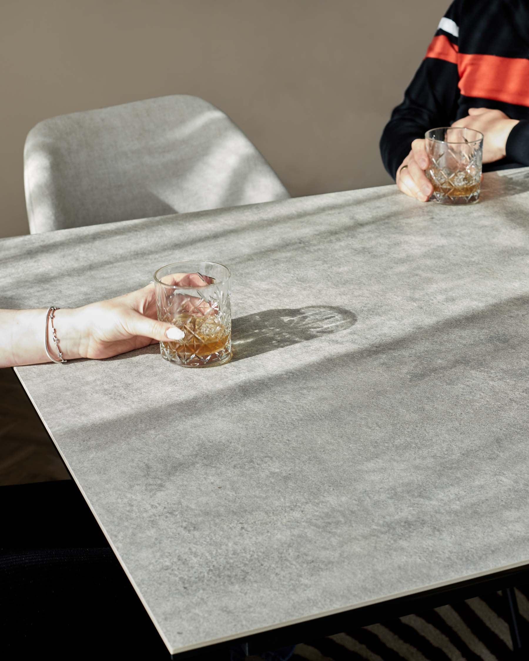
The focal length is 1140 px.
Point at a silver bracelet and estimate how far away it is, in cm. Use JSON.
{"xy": [53, 337], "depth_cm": 124.5}
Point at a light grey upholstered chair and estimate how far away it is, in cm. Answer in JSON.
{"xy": [141, 164], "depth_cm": 195.1}
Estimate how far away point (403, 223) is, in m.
1.58
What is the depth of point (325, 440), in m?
1.11
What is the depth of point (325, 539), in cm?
100.8
